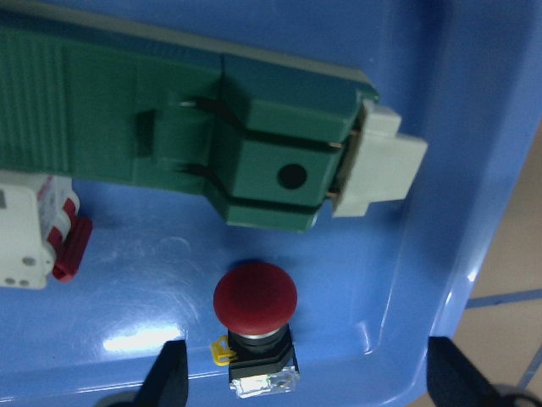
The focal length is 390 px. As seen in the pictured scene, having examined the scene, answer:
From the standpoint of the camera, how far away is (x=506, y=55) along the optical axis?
123 mm

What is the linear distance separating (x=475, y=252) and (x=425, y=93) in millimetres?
69

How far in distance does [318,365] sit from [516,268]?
132mm

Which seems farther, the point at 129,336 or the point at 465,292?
the point at 129,336

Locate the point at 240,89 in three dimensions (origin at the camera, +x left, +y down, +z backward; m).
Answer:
(0.009, -0.030, -0.103)

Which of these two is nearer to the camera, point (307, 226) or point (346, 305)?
point (307, 226)

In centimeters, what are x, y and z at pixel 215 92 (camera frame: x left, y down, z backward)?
(1.7, -3.1, -11.1)

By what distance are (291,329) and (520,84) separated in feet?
0.558

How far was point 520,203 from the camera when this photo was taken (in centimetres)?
19.5

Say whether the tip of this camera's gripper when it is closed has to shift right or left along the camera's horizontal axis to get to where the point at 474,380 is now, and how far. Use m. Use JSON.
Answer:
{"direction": "right", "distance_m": 0.046}

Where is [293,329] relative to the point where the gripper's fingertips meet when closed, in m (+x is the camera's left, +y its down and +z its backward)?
(0.001, 0.016, -0.071)

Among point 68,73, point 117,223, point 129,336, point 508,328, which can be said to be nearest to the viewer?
point 68,73

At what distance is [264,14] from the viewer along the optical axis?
12.8cm

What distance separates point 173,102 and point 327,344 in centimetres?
19.0

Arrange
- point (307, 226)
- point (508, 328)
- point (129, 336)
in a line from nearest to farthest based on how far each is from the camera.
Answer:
point (307, 226), point (129, 336), point (508, 328)

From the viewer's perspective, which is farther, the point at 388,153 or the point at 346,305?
the point at 346,305

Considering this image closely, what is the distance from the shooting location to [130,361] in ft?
0.754

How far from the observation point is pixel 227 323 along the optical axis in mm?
171

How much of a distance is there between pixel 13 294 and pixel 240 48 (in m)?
0.159

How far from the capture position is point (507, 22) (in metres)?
0.120

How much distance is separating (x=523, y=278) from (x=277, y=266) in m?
0.154

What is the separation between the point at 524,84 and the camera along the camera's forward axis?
0.404ft

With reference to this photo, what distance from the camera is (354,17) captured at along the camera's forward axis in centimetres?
13.2

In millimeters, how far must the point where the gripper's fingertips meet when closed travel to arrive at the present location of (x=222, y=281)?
47

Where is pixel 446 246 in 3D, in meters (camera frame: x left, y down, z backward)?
(-0.075, 0.019, -0.171)

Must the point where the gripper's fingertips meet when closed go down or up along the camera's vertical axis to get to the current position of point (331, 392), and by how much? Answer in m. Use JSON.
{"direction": "down", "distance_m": 0.060}

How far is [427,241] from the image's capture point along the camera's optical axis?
0.181m
